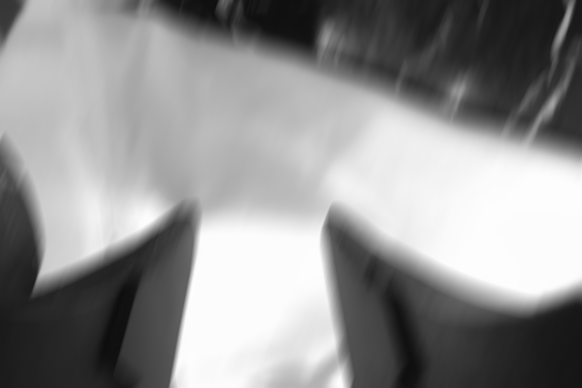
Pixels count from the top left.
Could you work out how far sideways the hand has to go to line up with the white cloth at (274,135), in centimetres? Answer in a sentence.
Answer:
The left/right displacement of the white cloth at (274,135) relative to the tool tip is 0.5 cm to the right.
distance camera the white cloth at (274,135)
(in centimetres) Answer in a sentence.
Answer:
The white cloth at (274,135) has a depth from the camera of 15.8 cm.
